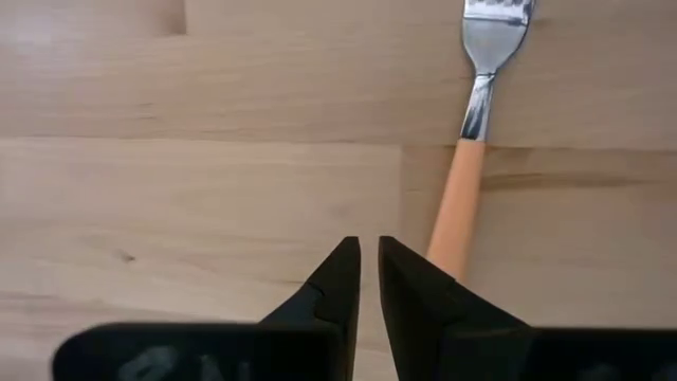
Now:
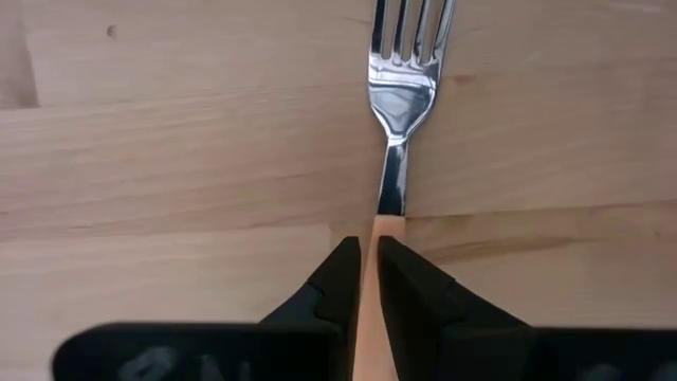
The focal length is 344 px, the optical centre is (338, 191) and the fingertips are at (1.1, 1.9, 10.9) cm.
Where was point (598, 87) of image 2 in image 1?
out of view
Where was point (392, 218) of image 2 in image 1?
[471, 144]
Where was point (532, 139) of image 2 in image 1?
[609, 81]
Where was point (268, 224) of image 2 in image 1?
[358, 141]
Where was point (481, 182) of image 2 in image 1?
[556, 118]
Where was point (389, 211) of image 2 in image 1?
[471, 137]
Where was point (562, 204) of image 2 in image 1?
[626, 146]
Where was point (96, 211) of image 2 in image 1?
[220, 120]
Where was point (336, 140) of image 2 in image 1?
[430, 72]
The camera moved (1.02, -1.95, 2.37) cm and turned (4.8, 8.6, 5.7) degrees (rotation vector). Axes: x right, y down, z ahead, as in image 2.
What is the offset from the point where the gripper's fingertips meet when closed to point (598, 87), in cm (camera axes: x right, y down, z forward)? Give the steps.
Match in image 1: out of view, so can't triangulate
Depth by eye ~ 11.0 cm
Right of the camera = (x - centre x) * depth / focal length = (598 - 338) * 11.0 / 344 = 8.3 cm
Down from the camera = (y - centre y) * depth / focal length = (87 - 191) * 11.0 / 344 = -3.3 cm
From the fingertips = (right, down, depth) - fingertips = (8.3, -3.3, 11.0) - (1.1, 1.9, 10.9) = (7.2, -5.2, 0.1) cm
Between the fingers? no
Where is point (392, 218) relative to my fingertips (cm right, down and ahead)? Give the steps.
Match in image 1: (471, 144)
Lens distortion: small
Corrected for the turn = (471, 144) rotated by (-4.8, -8.6, -5.7) degrees = (410, 165)
Disparity in y = 165 - 218 = -53 px
Pixels from centre = 165 - 191 = -26 px
Depth = (focal length * move down - pixels from centre * move ahead) / disparity = (344 * (-1.95) - (-26) * 2.37) / (-53) = (-670.8 - (-61.62)) / (-53) = -609.18 / (-53) = 11.5 cm
Right of the camera = (x - centre x) * depth / focal length = (392 - 338) * 11.5 / 344 = 1.8 cm
Down from the camera = (y - centre y) * depth / focal length = (218 - 191) * 11.5 / 344 = 0.9 cm
From the fingertips = (right, down, depth) - fingertips = (1.8, 0.9, 11.5) - (1.1, 1.9, 10.9) = (0.7, -1.0, 0.6) cm
Between the fingers? maybe
